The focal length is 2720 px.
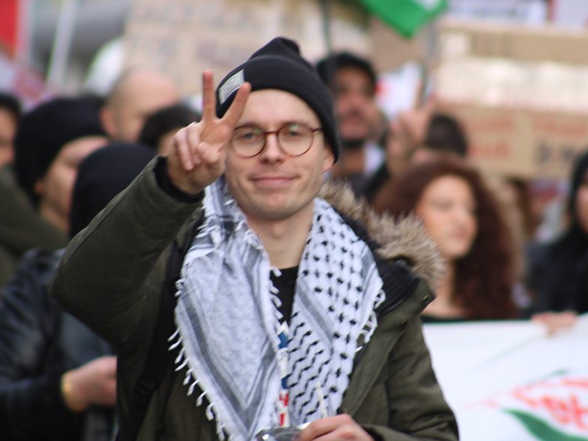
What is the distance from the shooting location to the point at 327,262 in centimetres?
571

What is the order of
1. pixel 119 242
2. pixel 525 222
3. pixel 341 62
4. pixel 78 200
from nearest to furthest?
1. pixel 119 242
2. pixel 78 200
3. pixel 341 62
4. pixel 525 222

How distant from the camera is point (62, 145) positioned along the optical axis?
30.6 feet

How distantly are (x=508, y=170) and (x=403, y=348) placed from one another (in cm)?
966

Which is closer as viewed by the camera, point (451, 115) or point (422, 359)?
point (422, 359)

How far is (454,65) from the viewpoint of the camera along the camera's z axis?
1566cm

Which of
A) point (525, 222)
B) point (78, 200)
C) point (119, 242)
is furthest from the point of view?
point (525, 222)

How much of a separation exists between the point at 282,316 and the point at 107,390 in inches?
56.2

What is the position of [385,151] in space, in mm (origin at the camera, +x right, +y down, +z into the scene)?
(449, -336, 13325)

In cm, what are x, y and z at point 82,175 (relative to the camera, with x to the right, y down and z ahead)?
(-59, -13, 757)

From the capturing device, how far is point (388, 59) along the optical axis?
1508cm

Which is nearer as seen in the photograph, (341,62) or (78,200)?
(78,200)

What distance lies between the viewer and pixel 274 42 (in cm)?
588

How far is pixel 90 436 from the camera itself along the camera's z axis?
7169mm

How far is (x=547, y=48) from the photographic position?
15612 mm

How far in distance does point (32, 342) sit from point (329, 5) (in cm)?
704

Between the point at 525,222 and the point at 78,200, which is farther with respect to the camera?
the point at 525,222

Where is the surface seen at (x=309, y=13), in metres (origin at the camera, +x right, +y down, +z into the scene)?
(0.08, -1.10, 14.40)

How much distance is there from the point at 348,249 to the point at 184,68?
870cm

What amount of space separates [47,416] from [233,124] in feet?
7.14

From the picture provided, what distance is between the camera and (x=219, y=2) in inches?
566

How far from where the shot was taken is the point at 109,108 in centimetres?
1208

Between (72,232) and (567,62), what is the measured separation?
26.9 ft
